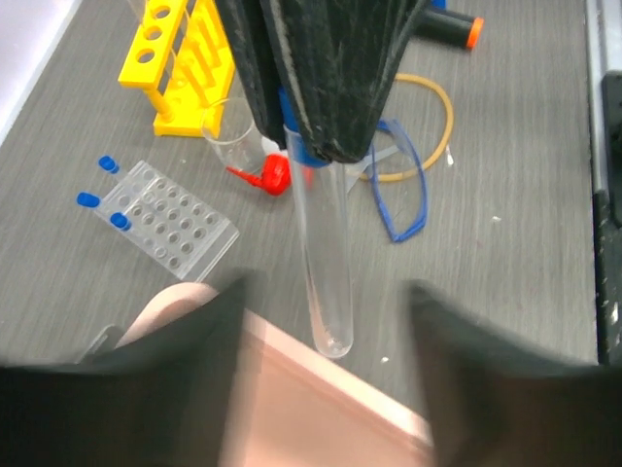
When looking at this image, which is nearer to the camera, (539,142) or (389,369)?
(389,369)

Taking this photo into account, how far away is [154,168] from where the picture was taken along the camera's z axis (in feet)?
1.533

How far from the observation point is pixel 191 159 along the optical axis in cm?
50.7

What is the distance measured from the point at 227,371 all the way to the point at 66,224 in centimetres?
45.2

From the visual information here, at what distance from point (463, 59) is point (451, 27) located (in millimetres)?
41

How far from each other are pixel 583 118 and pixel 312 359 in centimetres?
42.6

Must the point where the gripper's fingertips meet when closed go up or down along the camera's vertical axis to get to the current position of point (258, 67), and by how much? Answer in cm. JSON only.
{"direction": "up", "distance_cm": 5.1}

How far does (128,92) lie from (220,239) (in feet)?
0.883

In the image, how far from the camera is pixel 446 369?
10.0cm

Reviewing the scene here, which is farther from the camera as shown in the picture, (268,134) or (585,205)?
(585,205)

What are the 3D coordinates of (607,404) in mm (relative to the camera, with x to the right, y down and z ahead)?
(34, 19, 45)

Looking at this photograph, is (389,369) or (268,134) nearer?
(268,134)

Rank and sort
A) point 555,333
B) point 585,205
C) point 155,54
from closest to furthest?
point 555,333 → point 585,205 → point 155,54

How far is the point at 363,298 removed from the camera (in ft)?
1.366

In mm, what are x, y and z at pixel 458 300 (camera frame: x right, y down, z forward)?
(145, 65, 402)

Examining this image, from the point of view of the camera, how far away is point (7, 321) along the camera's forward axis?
0.458 metres

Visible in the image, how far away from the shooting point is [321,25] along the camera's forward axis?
2.67 inches

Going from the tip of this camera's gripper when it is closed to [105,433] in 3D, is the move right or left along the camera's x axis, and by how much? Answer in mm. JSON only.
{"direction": "left", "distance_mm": 35}

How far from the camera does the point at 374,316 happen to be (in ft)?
1.336

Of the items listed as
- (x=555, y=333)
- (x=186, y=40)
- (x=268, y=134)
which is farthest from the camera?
(x=186, y=40)

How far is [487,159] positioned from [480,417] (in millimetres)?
430

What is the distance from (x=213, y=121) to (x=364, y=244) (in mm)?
238

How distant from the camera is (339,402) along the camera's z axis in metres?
0.372

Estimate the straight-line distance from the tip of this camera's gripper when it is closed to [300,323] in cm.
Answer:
27.5

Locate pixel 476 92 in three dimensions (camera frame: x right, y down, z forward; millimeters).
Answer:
(199, -169, 491)

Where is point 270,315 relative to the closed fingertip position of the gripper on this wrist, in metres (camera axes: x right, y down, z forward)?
(-0.046, 0.063, 0.273)

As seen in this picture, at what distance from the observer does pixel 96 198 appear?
402mm
